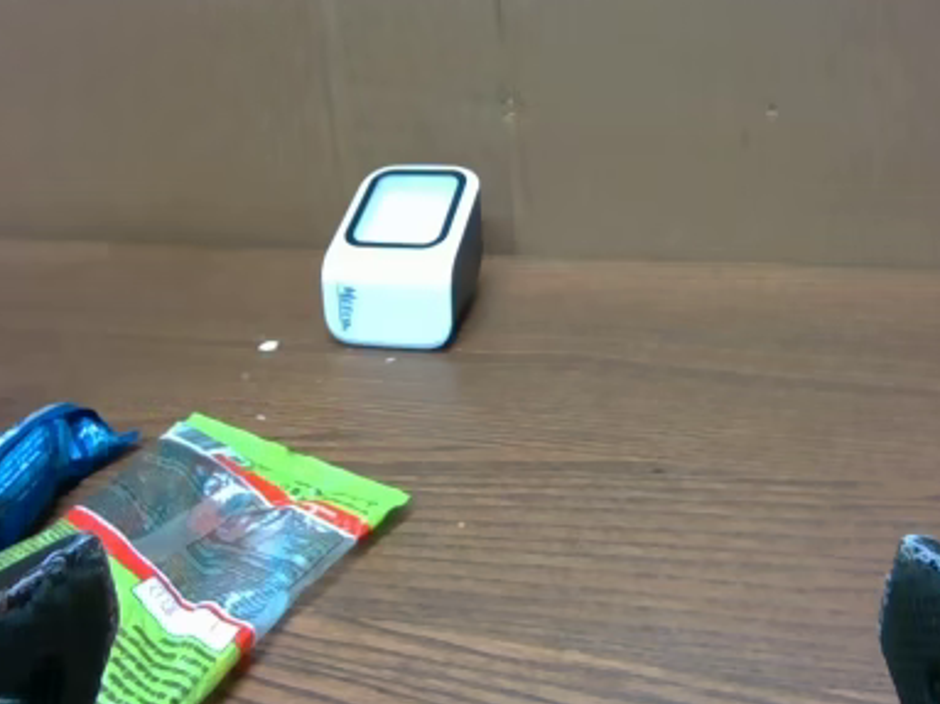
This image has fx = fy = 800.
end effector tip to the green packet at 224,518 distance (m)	0.301
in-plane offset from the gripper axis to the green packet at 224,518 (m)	0.123 left, then 0.175 down
